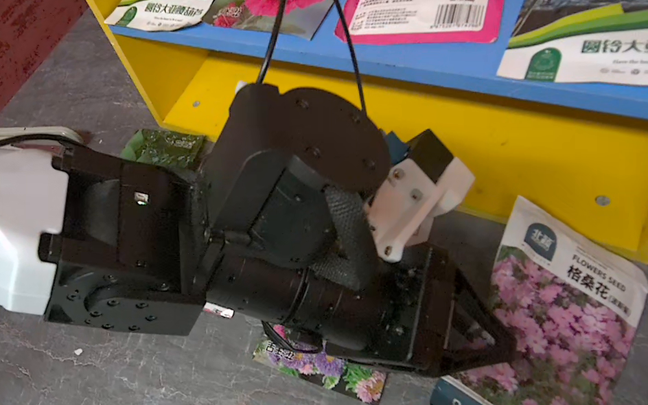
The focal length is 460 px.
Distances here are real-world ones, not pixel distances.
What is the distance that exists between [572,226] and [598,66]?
14.0 cm

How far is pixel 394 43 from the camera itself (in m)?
0.37

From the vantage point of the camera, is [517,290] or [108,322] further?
[517,290]

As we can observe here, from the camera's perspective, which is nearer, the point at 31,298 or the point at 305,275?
the point at 31,298

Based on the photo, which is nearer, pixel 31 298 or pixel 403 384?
pixel 31 298

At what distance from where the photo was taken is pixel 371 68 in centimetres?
36.8

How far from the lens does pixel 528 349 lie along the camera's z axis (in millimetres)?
361

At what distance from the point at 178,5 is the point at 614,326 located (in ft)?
1.43

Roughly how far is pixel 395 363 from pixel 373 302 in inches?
1.33

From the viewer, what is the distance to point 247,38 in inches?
15.92

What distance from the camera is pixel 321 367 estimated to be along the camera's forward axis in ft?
1.25

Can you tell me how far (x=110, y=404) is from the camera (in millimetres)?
384

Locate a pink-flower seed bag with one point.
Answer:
(557,353)

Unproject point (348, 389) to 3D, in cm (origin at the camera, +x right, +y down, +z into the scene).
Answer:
(1.9, 14.1, 36.7)

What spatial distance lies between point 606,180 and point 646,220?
43 millimetres

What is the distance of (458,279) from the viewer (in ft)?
0.96

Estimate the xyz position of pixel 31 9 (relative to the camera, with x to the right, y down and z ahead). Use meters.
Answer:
(-0.506, -0.311, 0.764)

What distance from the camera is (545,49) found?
336mm
